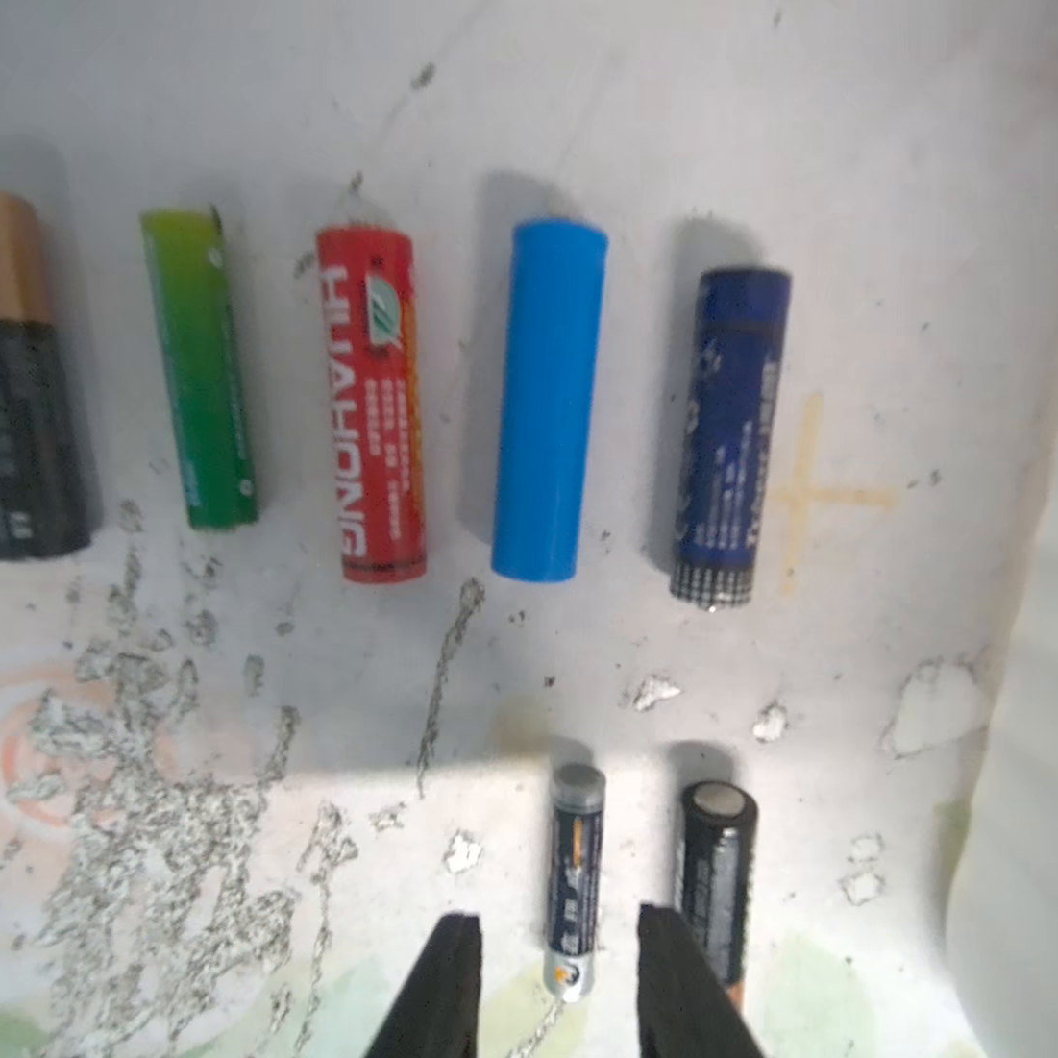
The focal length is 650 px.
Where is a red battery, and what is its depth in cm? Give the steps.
Pixel: (363, 258)
Opposite edges: (331, 406), (417, 402)
Apparent size = √((417 − 331)² + (406 − 402)²) = 86 px
Actual size ≈ 1.2 cm
Depth = focal length × actual size ÷ apparent size = 650 × 1.2 ÷ 86 = 9.1 cm
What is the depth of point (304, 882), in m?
0.124
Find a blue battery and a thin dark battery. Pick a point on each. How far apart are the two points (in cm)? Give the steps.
Blue battery: at (742, 307), depth ≈ 9.2 cm
Thin dark battery: at (575, 783), depth ≈ 11.6 cm
Offset in the image plane ≈ 7.5 cm
Depth offset = 11.6 − 9.2 = 2.4 cm
Distance = √(offset in the image plane² + depth offset²) = √(7.5² + 2.4²) = 7.9 cm
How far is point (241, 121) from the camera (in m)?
0.094
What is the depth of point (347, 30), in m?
0.092
